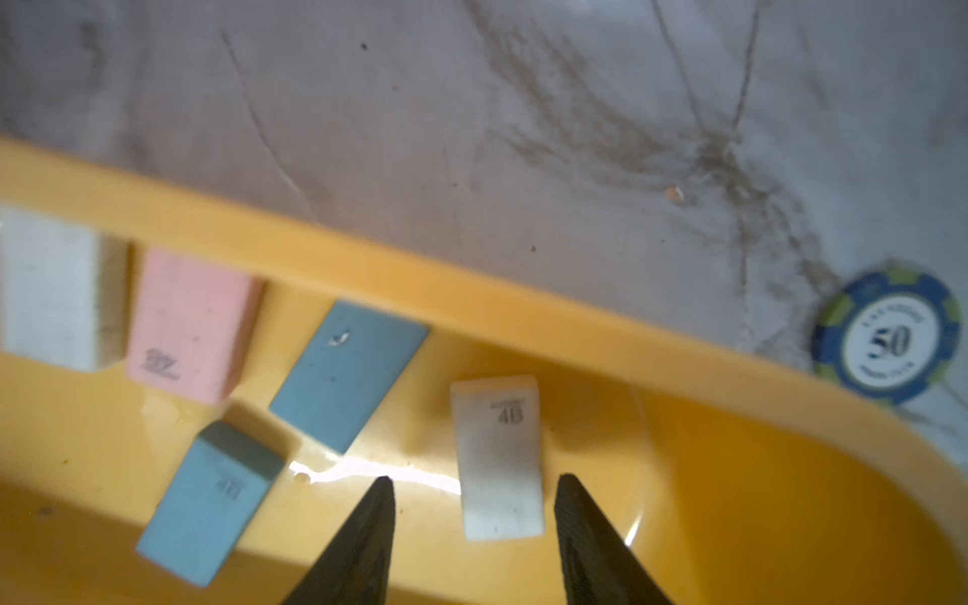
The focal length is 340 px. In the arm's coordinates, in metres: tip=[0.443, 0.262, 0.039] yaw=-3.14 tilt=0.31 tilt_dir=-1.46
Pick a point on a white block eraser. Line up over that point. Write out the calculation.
White block eraser: at (498, 450)
Where the gripper would land: (479, 488)
Error right in the picture ≈ 0.005 m
Error up in the picture ≈ 0.012 m
Picture right, in the arm's axes = (cos(yaw), sin(yaw)) = (cos(-3.14), sin(-3.14)) = (-1.000, -0.002)
Picture up, in the arm's axes = (-sin(yaw), cos(yaw)) = (0.002, -1.000)
Move = error right × picture right + error up × picture up = 0.005 × (-1.000, -0.002) + 0.012 × (0.002, -1.000) = (-0.005, -0.012) m
Goal = tip + move = (0.443, 0.262) + (-0.005, -0.012) = (0.438, 0.250) m
Distance to move = √((-0.005)² + (-0.012)²) = 0.013 m
Already lined up (within 0.02 m)? 0.013 < 0.02, so yes
